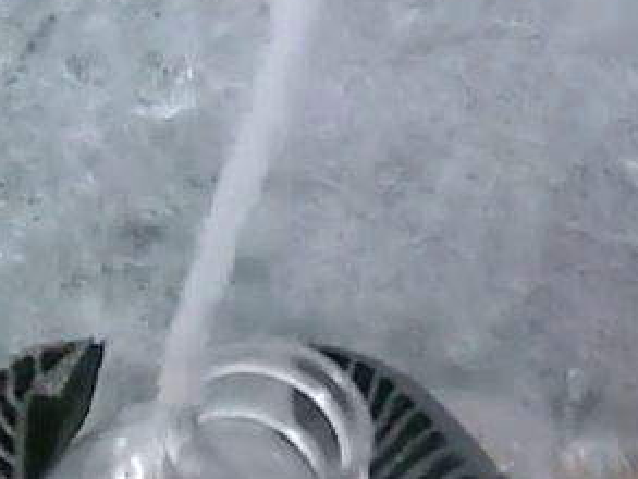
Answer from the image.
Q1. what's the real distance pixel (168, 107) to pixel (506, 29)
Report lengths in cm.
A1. 10.5 centimetres.

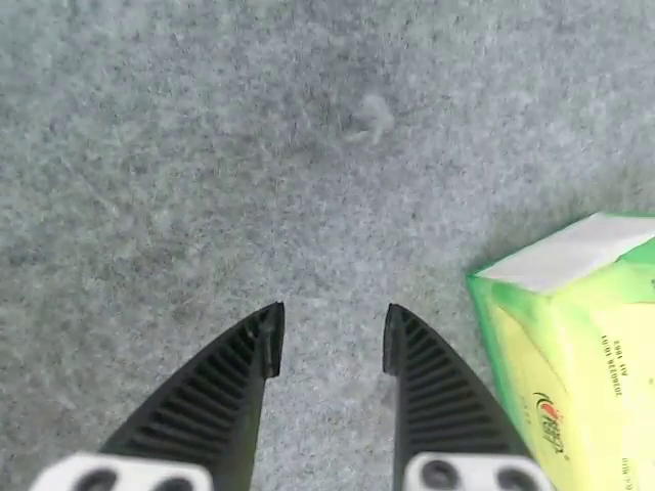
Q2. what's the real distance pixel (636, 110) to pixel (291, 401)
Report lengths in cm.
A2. 25.4 centimetres.

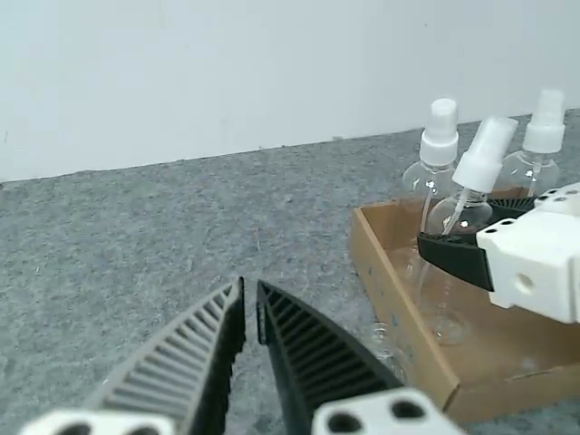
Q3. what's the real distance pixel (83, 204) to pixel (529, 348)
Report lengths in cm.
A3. 42.5 centimetres.

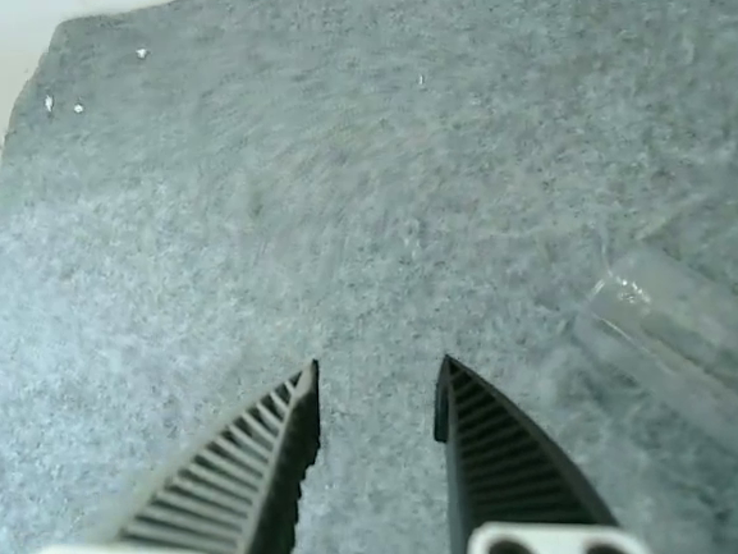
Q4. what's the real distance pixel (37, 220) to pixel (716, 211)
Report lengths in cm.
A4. 42.6 centimetres.

